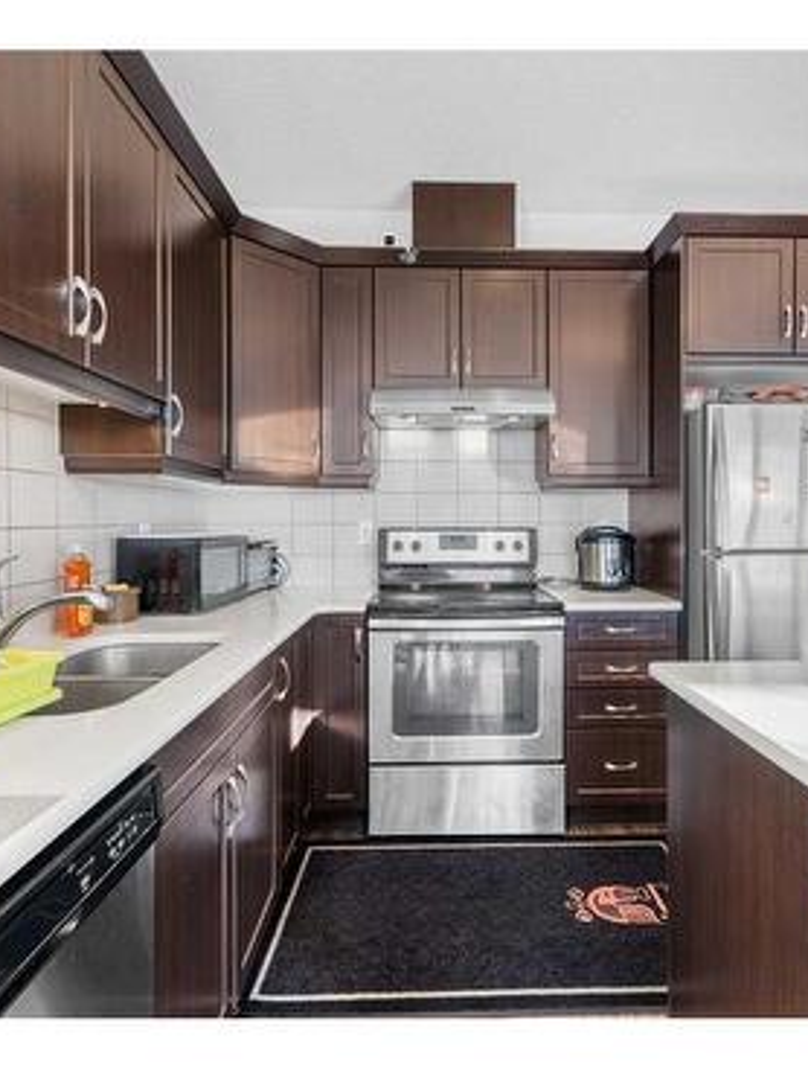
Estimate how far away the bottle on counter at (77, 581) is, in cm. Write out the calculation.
Endpoints: (75, 549), (74, 638)
Actual span: about 25.3 cm
Span in the image = sqrt((75 - 74)^2 + (638 - 549)^2) = 89 px
Focal length: about 690 px
Depth = focal length * actual span / span in the image = 690 * 25.3 / 89 = 196.1 cm
